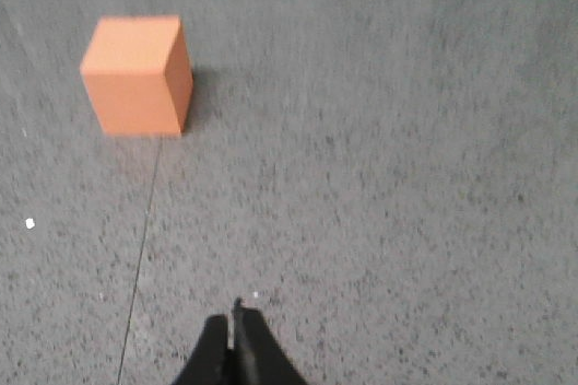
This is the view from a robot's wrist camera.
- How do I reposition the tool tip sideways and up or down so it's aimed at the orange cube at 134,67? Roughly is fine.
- 64 mm left and 31 mm up
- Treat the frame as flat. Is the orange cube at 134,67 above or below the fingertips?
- above
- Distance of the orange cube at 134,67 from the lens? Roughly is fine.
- 355 mm
